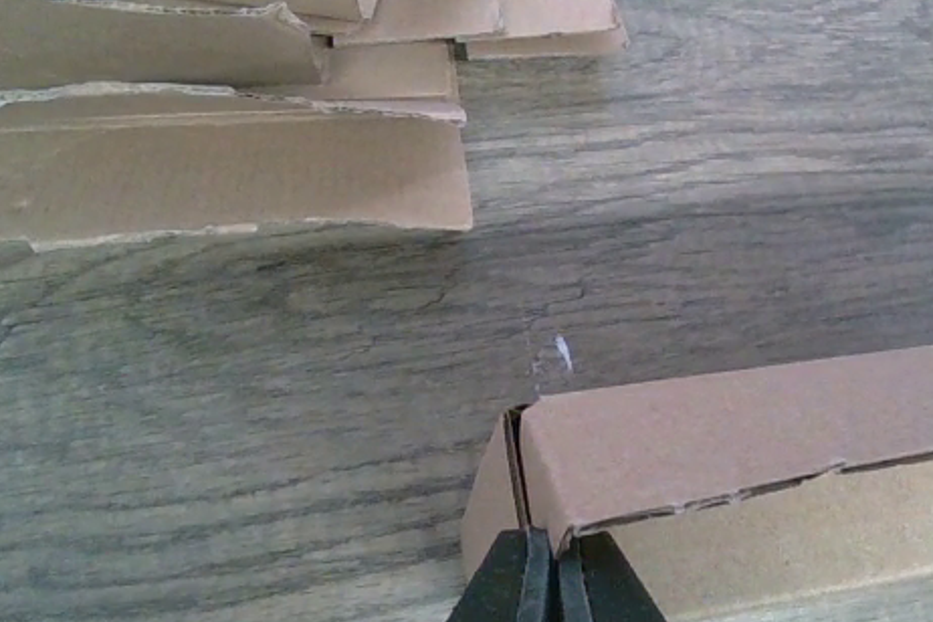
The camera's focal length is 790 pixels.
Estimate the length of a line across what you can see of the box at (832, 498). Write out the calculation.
Physical size: about 3.1 cm
Opposite edges: (815, 363), (844, 587)
Size in the image = sqrt((844 - 815)^2 + (587 - 363)^2) = 226 px
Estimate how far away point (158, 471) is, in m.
0.22
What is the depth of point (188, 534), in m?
0.21
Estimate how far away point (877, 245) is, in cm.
28.0
